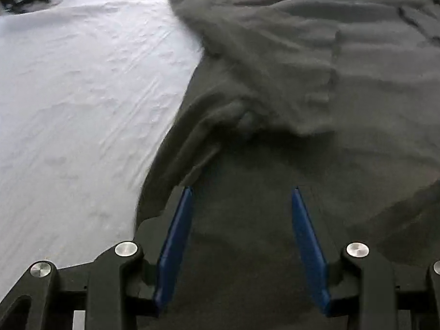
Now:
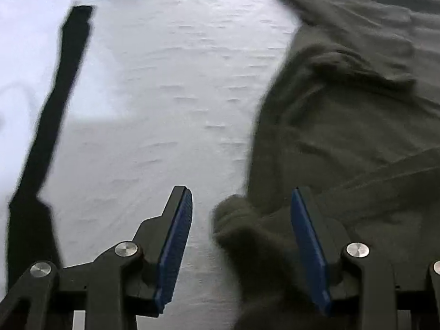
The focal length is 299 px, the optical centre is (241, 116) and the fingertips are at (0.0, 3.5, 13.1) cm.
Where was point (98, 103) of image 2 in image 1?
out of view
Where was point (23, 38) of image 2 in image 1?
out of view
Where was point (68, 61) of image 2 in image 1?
out of view
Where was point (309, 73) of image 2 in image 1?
[203, 135]
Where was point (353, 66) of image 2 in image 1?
[257, 120]
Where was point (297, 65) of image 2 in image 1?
[189, 123]
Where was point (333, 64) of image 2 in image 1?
[232, 120]
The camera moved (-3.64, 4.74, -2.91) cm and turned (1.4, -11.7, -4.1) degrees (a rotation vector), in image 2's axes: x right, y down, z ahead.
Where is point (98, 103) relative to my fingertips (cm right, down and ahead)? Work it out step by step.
In image 1: out of view, so can't triangulate
Depth by eye ~ 20.5 cm
Right of the camera ~ -10.6 cm
Down from the camera ~ -1.0 cm
From the fingertips = (right, down, depth) - fingertips = (-10.6, -1.0, 20.5) - (0.0, 3.5, 13.1) = (-10.6, -4.5, 7.4) cm
Between the fingers? no
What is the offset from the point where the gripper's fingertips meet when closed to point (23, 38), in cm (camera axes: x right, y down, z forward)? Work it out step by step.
In image 1: out of view, so can't triangulate
Depth by eye ~ 22.5 cm
Right of the camera ~ -21.0 cm
Down from the camera ~ -7.5 cm
From the fingertips = (right, down, depth) - fingertips = (-21.0, -7.5, 22.5) - (0.0, 3.5, 13.1) = (-21.0, -11.0, 9.4) cm
Between the fingers? no
